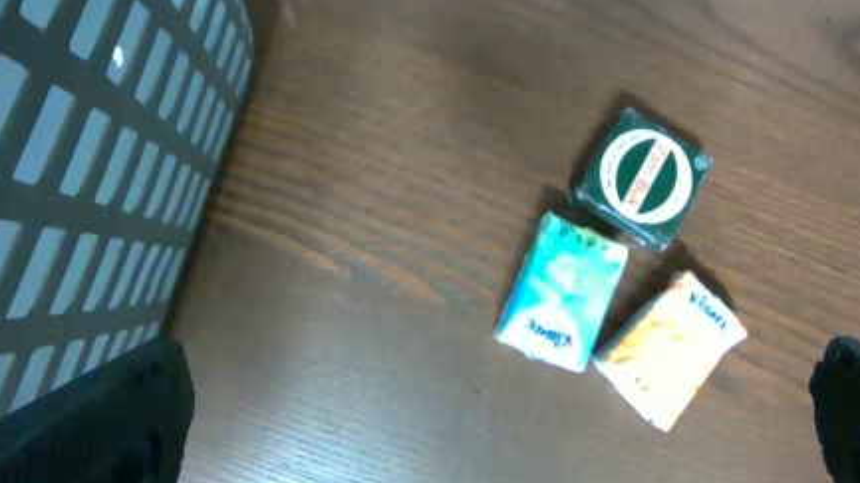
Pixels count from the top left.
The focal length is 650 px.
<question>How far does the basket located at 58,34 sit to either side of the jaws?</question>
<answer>112 millimeters left, roughly.</answer>
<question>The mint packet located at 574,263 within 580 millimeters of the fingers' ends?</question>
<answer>yes</answer>
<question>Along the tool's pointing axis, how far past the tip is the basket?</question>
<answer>90 millimeters or so.</answer>
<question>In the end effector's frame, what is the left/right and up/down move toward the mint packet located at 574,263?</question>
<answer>Move the gripper 43 millimeters right and 141 millimeters down.</answer>
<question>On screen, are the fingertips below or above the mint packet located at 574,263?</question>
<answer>In the 2D image, the fingertips are below the mint packet located at 574,263.</answer>
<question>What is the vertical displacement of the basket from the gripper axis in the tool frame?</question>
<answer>A correction of 26 millimeters up.</answer>
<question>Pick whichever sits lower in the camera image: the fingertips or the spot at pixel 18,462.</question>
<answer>In the camera image, the spot at pixel 18,462 appears lower than the fingertips.</answer>
